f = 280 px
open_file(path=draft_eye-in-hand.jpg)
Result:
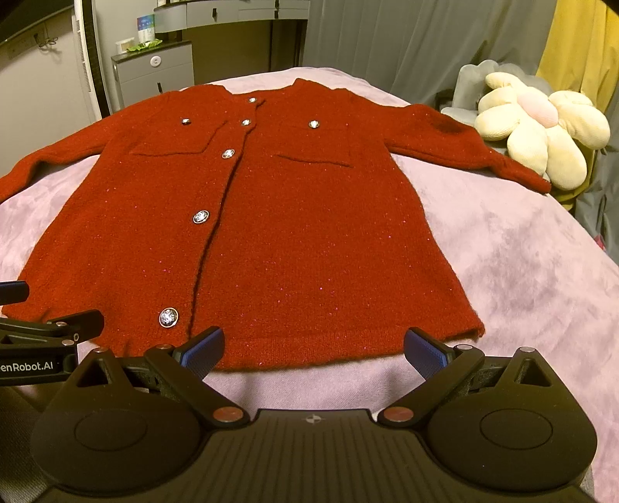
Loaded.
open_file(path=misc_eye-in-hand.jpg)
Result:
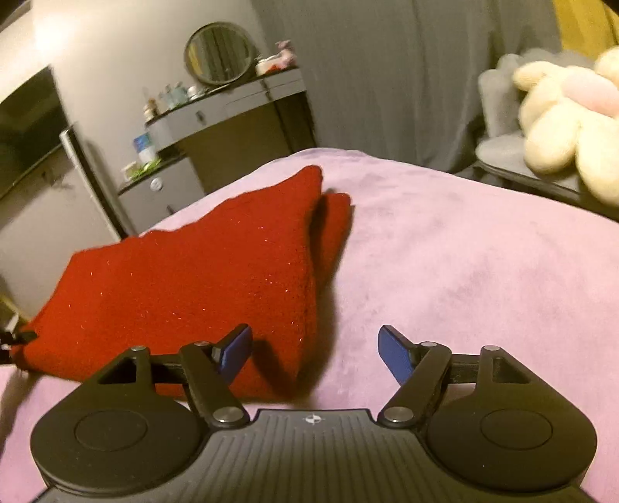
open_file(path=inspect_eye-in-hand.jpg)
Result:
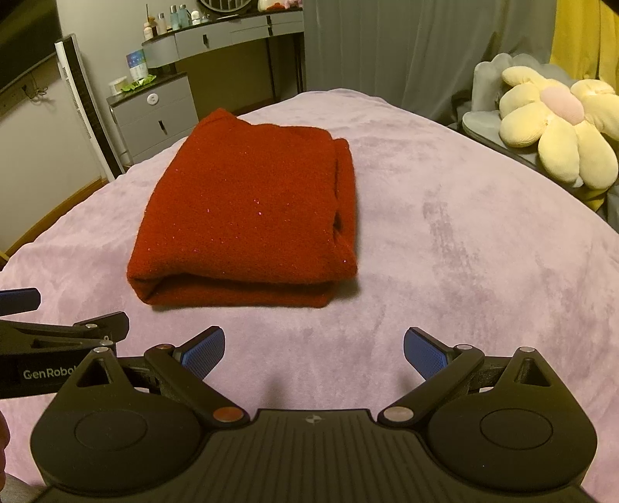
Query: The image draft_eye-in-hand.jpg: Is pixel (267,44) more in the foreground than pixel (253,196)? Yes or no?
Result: no
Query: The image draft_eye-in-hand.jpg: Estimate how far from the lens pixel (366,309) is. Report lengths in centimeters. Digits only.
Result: 23.9
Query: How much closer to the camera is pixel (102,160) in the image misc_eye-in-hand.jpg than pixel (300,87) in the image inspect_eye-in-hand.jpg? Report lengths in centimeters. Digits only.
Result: 45.5
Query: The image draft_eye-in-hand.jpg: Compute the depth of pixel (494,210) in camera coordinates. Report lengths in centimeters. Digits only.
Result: 35.6
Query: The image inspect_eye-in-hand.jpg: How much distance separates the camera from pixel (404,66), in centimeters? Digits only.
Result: 107.3
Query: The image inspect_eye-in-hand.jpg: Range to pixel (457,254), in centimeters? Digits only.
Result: 30.1
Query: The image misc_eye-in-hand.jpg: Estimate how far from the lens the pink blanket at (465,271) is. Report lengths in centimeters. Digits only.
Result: 21.4
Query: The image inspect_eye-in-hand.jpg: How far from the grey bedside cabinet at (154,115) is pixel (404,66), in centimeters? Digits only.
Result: 120.8
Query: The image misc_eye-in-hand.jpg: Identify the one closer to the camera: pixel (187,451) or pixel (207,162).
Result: pixel (187,451)
